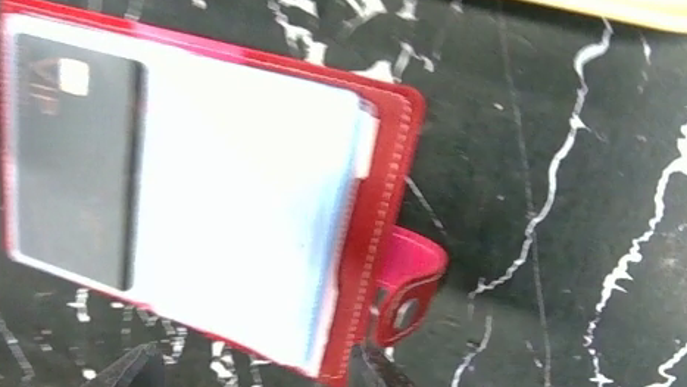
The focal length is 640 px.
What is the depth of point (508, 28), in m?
0.167
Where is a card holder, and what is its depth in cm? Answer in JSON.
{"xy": [208, 156], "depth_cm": 20.9}
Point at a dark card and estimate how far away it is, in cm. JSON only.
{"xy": [78, 90], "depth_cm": 22.1}
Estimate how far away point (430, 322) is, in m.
0.207
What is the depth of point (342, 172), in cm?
19.2
